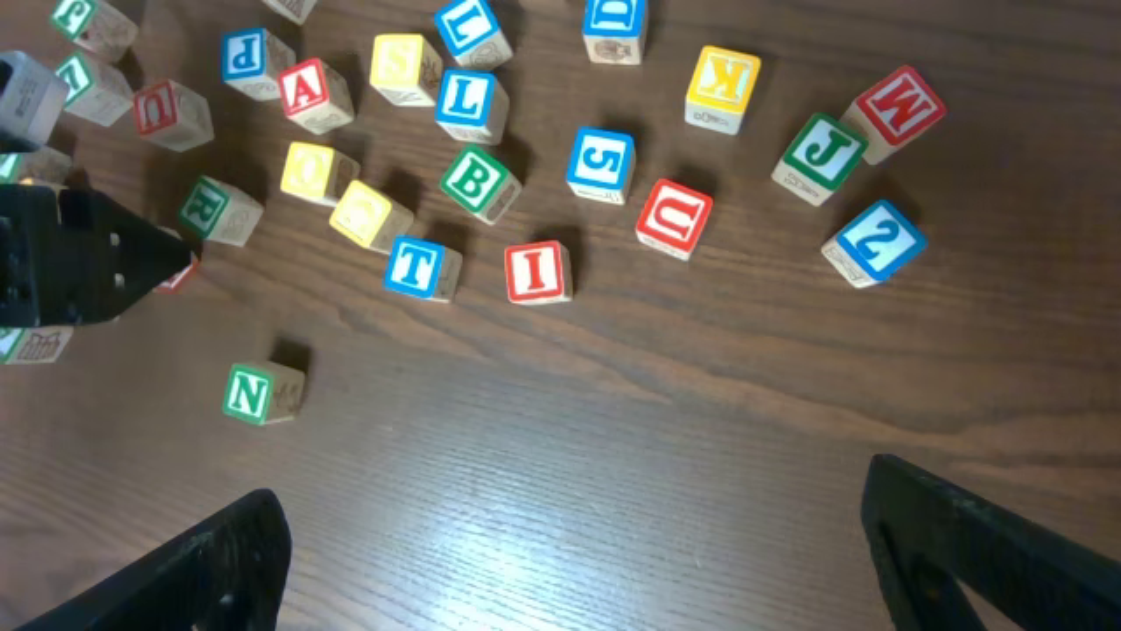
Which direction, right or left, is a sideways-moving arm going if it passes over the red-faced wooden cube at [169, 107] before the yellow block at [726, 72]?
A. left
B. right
B
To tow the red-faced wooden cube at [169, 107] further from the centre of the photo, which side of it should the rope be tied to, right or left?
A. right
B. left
B
